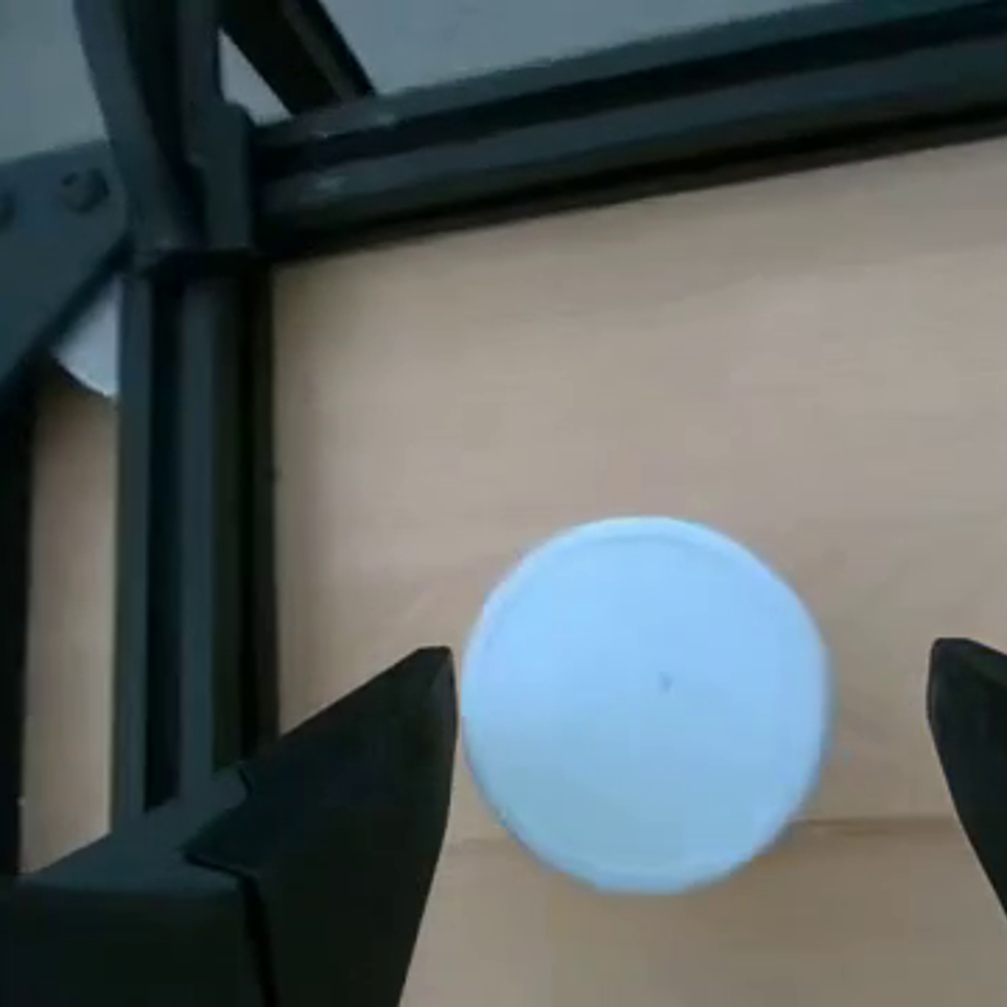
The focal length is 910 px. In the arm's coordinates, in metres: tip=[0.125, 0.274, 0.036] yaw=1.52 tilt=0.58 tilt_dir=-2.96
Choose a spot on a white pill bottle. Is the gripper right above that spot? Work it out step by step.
White pill bottle: at (647, 700)
Going straight down, the gripper lands at: (686, 671)
Gap right in the picture ≈ -0.002 m
Gap up in the picture ≈ -0.004 m
Picture right, in the arm's axes = (cos(yaw), sin(yaw)) = (cos(1.52), sin(1.52)) = (0.051, 0.999)
Picture up, in the arm's axes = (-sin(yaw), cos(yaw)) = (-0.999, 0.051)
Move = gap right × picture right + gap up × picture up = -0.002 × (0.051, 0.999) + (-0.004) × (-0.999, 0.051) = (0.004, -0.002) m
Target = tip + move = (0.125, 0.274) + (0.004, -0.002) = (0.129, 0.272) m
Length of the move = √(0.004² + (-0.002)²) = 0.004 m
Lined up (within 0.02 m)? 0.004 < 0.02, so yes
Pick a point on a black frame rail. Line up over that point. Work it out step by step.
Black frame rail: at (177, 560)
Going straight down, the gripper lands at: (686, 671)
Gap right in the picture ≈ -0.093 m
Gap up in the picture ≈ 0.021 m
Picture right, in the arm's axes = (cos(yaw), sin(yaw)) = (cos(1.52), sin(1.52)) = (0.051, 0.999)
Picture up, in the arm's axes = (-sin(yaw), cos(yaw)) = (-0.999, 0.051)
Move = gap right × picture right + gap up × picture up = -0.093 × (0.051, 0.999) + 0.021 × (-0.999, 0.051) = (-0.026, -0.092) m
Target = tip + move = (0.125, 0.274) + (-0.026, -0.092) = (0.099, 0.182) m
Length of the move = √((-0.026)² + (-0.092)²) = 0.096 m
Lined up before the move (within 0.02 m)? 0.096 ≥ 0.02, so no
